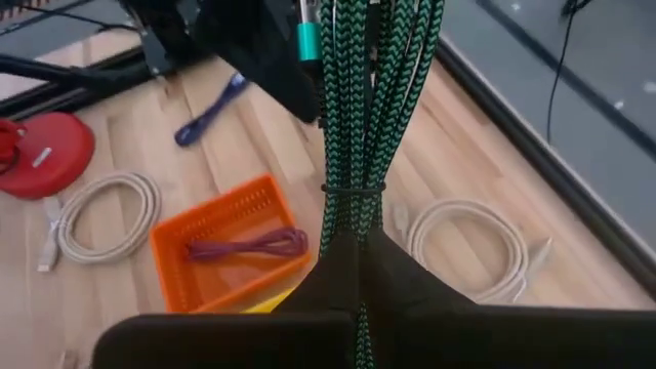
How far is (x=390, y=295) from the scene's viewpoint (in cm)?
7.0

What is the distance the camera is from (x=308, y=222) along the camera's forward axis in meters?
0.429

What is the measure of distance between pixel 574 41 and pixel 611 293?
1703mm

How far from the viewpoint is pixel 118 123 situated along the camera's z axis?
21.33 inches

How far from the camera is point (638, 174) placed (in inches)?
49.56

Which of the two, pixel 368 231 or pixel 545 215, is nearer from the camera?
pixel 368 231

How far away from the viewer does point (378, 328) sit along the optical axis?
79 millimetres

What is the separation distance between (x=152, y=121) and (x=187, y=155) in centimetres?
10.1

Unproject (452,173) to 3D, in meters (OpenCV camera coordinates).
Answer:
(0.167, -0.017, 0.437)

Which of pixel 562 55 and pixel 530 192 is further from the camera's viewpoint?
pixel 562 55

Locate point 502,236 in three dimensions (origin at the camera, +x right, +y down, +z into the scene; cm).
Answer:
(21.1, 5.9, 39.3)

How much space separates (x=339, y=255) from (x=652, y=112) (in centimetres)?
188.4

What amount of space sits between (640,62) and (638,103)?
24.1 cm

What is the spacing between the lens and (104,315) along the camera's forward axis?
1.331 ft

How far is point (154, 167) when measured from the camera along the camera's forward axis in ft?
1.624

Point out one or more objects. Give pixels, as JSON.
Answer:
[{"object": "green braided cable", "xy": [378, 92]}]

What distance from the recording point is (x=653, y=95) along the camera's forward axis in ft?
4.569

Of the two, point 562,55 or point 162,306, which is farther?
point 562,55
